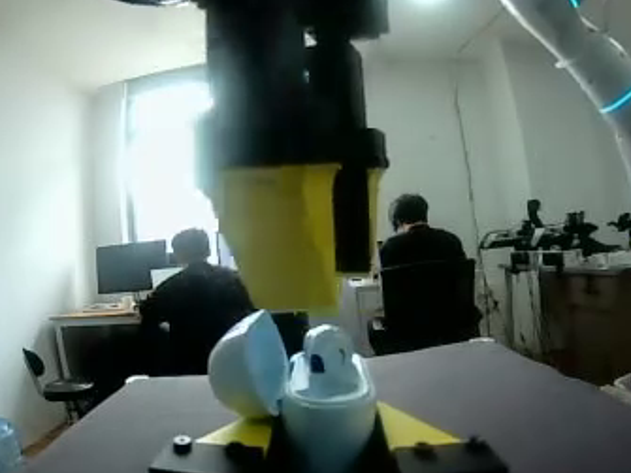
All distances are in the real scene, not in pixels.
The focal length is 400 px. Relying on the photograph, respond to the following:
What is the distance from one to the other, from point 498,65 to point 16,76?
11.438 ft

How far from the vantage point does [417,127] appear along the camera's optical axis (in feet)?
9.57

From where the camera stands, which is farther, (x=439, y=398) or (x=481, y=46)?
(x=481, y=46)

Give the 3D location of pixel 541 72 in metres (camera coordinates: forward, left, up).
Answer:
(2.621, -1.798, 1.347)

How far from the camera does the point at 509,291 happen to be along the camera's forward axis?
7.483 ft

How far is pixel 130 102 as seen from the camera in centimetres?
292.6

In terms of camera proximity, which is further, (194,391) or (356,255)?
(194,391)

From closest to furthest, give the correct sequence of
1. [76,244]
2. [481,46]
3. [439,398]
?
[439,398]
[76,244]
[481,46]

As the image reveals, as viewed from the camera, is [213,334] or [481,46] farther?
[481,46]

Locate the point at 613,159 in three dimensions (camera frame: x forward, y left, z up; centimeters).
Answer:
(258.4, -246.9, 68.5)

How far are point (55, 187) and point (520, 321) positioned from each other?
10.551ft

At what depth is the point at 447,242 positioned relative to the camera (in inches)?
68.09

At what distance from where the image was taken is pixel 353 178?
12.1 centimetres

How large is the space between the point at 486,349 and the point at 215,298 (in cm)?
127.0

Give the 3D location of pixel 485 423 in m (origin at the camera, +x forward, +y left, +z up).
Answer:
(0.360, -0.180, -0.197)

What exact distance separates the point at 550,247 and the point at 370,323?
39.69 inches

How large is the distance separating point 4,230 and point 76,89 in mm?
1414

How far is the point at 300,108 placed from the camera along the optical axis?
3.10 inches

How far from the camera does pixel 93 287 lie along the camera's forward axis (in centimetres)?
272.5

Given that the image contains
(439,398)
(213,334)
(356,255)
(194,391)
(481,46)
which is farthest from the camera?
(481,46)

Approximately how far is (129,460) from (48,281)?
240.2cm

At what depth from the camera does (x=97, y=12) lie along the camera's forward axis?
1.87 m

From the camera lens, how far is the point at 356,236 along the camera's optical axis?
0.12m
